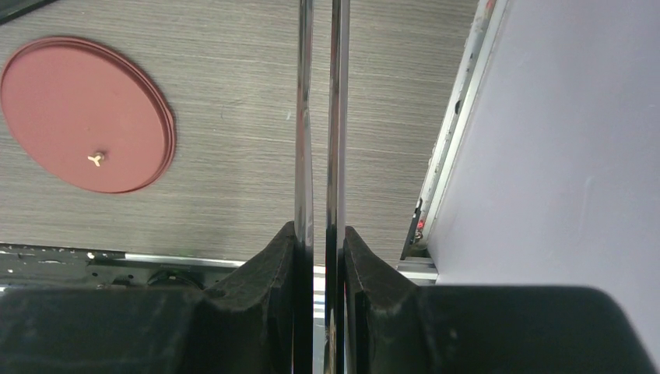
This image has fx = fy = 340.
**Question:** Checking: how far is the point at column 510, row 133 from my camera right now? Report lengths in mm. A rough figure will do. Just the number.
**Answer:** 284

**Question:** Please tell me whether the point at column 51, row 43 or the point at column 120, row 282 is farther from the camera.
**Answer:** point at column 120, row 282

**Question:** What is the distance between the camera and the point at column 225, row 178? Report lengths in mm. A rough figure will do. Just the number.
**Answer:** 337

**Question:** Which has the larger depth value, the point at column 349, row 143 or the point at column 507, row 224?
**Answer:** point at column 349, row 143

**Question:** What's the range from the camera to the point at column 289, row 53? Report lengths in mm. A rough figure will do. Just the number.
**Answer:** 278

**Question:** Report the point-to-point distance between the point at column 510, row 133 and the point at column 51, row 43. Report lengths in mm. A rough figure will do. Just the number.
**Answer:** 380

